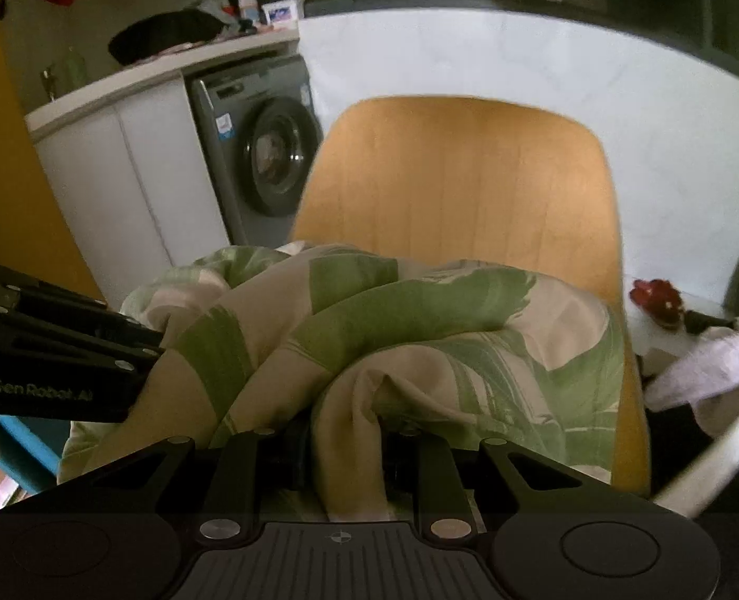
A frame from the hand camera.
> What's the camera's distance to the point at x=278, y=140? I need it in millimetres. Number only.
1390
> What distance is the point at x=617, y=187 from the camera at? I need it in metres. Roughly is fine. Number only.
1.24
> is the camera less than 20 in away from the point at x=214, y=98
Nope
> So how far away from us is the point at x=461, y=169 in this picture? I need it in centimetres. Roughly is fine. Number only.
47
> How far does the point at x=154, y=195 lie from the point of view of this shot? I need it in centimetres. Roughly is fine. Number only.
98
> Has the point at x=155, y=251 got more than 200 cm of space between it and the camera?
Nope
